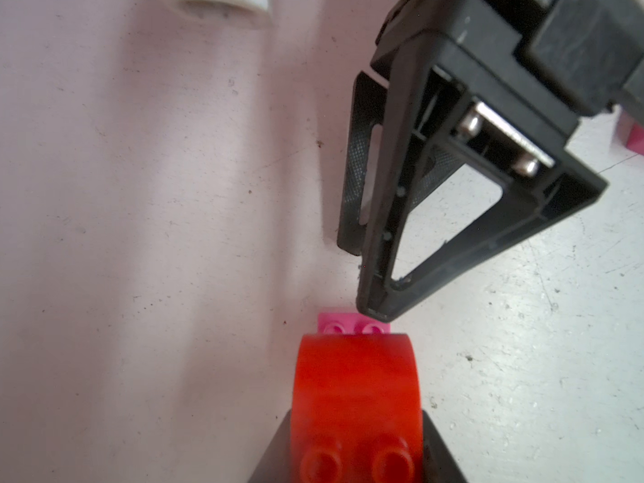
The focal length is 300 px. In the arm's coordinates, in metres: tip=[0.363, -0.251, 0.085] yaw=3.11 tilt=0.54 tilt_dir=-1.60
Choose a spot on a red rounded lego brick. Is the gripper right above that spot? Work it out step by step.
Red rounded lego brick: at (355, 414)
Where the gripper would land: (351, 427)
Offset right in the image: about 0.002 m
Offset up in the image: about 0.014 m
Image right, in the arm's axes = (cos(yaw), sin(yaw)) = (cos(3.11), sin(3.11)) = (-1.000, 0.032)
Image up, in the arm's axes = (-sin(yaw), cos(yaw)) = (-0.032, -1.000)
Move = offset right * image right + offset up * image up = 0.002 * (-1.000, 0.032) + 0.014 * (-0.032, -1.000) = (-0.002, -0.014) m
Target = tip + move = (0.363, -0.251) + (-0.002, -0.014) = (0.361, -0.265) m
Distance to move = sqrt((-0.002)^2 + (-0.014)^2) = 0.014 m
Lined up (within 0.02 m)? 0.014 < 0.02, so yes
